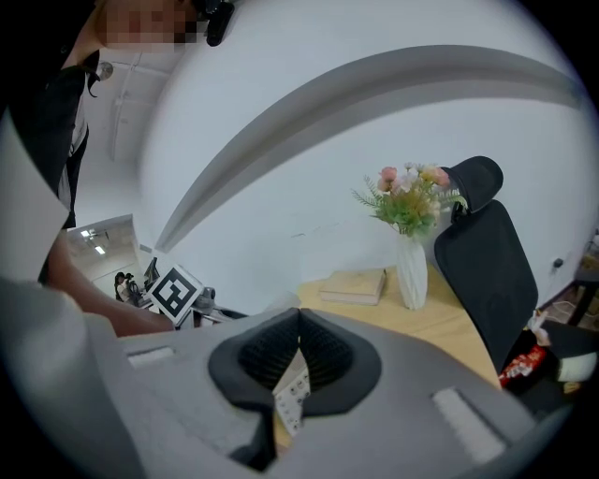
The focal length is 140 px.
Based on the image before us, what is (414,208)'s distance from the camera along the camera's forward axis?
0.748ft

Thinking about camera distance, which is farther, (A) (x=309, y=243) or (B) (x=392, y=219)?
(A) (x=309, y=243)

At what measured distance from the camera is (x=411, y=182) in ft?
0.701

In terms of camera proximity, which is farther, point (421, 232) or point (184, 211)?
point (184, 211)

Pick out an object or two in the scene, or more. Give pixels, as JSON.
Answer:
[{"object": "keypad", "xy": [293, 388]}]

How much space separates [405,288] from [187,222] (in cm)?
163.4

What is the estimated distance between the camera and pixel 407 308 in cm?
31.3

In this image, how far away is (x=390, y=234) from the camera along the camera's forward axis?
517 millimetres

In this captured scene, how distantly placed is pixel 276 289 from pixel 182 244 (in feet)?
4.262

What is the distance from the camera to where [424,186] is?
0.693 ft

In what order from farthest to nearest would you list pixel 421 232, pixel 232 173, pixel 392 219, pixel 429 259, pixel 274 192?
pixel 232 173 → pixel 274 192 → pixel 429 259 → pixel 392 219 → pixel 421 232

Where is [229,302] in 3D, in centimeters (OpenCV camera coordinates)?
(-65.7, 60.1, 117.3)

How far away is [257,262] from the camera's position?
0.860 meters

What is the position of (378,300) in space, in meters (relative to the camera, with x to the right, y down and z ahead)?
(0.249, 0.198, 0.393)

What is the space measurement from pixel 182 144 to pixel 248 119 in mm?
671

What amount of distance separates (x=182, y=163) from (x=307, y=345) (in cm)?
117.4

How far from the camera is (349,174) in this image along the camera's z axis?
1.726ft

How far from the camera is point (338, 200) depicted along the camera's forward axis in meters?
0.573
